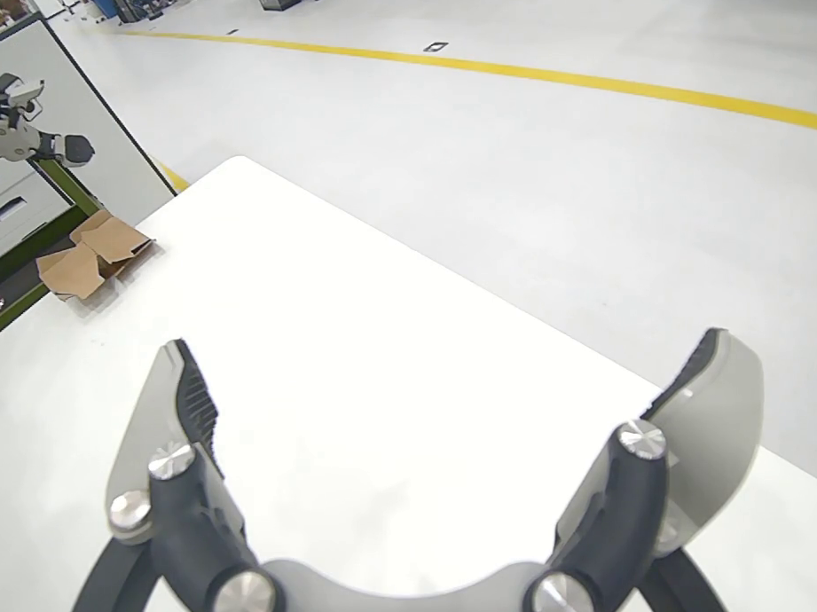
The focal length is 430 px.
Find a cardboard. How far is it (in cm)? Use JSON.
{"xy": [108, 244], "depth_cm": 59.0}
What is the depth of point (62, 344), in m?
0.541
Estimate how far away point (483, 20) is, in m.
2.259
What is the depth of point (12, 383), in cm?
51.9
